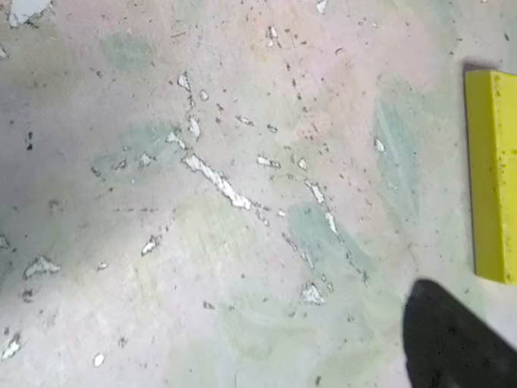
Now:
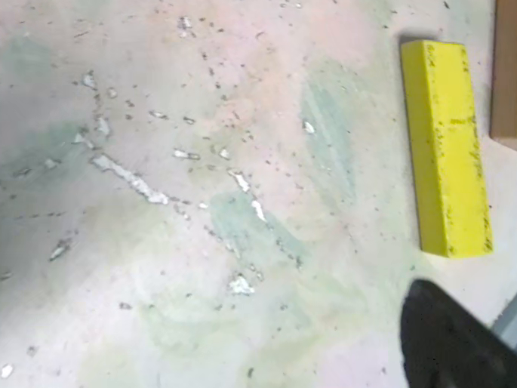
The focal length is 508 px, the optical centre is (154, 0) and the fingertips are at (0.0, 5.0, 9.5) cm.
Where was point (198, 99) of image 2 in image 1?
[281, 108]
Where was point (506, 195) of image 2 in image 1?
out of view
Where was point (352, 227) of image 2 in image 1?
[415, 247]
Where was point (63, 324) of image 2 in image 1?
[151, 318]
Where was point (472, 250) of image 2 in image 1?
out of view
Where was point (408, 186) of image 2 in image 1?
[465, 211]
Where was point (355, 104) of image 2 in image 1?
[421, 127]
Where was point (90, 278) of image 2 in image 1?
[178, 275]
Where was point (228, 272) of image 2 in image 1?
[301, 281]
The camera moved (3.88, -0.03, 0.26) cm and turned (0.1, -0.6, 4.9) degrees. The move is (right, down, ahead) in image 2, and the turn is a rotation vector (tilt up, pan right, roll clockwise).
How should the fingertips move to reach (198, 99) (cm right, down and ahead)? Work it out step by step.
In image 1: (281, 108)
Lens distortion: small
With the camera's turn undone = (281, 108) rotated by (-0.1, 0.6, -4.9) degrees = (296, 98)
Shift in x = 296 − 198 = 98 px
Pixels from centre = 296 − 154 = 142 px
Depth = (focal length × move right − pixels from centre × move ahead) ÷ shift = (508 × 3.88 − 142 × 0.26) ÷ 98 = (1971.04 − 36.92) ÷ 98 = 1934.12 ÷ 98 = 19.7 cm
Right of the camera ≈ 1.7 cm
Down from the camera ≈ 3.6 cm
Offset = (right, down, depth) − fingertips = (1.7, 3.6, 19.7) − (0.0, 5.0, 9.5) = (1.7, -1.4, 10.2) cm
If I closed now, would that point be between the fingertips? no
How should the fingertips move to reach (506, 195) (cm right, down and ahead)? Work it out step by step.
In image 1: out of view, so can't triangulate
Estimated depth ≈ 25.5 cm
Right of the camera ≈ 17.7 cm
Down from the camera ≈ 9.1 cm
Offset = (right, down, depth) − fingertips = (17.7, 9.1, 25.5) − (0.0, 5.0, 9.5) = (17.7, 4.1, 16.0) cm
If I closed now, would that point be between the fingertips? no
